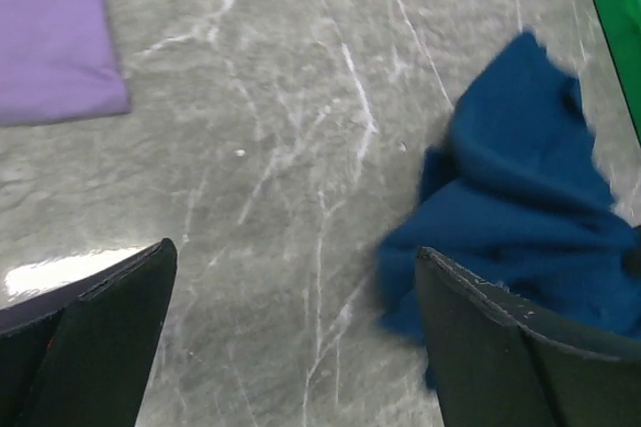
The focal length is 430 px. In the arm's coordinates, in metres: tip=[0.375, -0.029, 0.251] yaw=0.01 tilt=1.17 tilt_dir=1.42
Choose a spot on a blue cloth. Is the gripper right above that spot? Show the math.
Blue cloth: at (515, 200)
Spot straight below the gripper: (207, 290)
Error right in the picture ≈ 0.270 m
Error up in the picture ≈ 0.088 m
Picture right, in the arm's axes = (cos(yaw), sin(yaw)) = (cos(0.01), sin(0.01)) = (1.000, 0.010)
Picture up, in the arm's axes = (-sin(yaw), cos(yaw)) = (-0.010, 1.000)
Move = error right · picture right + error up · picture up = 0.270 · (1.000, 0.010) + 0.088 · (-0.010, 1.000) = (0.269, 0.091) m
Goal = tip + move = (0.375, -0.029) + (0.269, 0.091) = (0.644, 0.062) m
Length of the move = √(0.269² + 0.091²) = 0.284 m
Lined up (within 0.02 m)? 0.284 ≥ 0.02, so no
